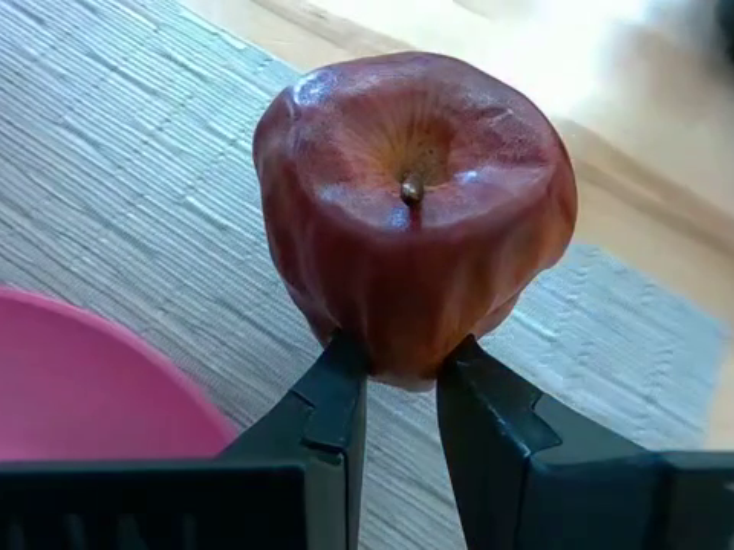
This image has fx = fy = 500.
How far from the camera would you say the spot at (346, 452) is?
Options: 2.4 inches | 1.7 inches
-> 2.4 inches
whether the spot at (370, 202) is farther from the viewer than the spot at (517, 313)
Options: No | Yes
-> No
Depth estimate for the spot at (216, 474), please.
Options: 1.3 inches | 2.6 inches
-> 1.3 inches
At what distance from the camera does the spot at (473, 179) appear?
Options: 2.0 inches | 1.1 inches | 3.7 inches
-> 3.7 inches
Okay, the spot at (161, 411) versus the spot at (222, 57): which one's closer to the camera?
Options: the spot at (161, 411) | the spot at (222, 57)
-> the spot at (161, 411)
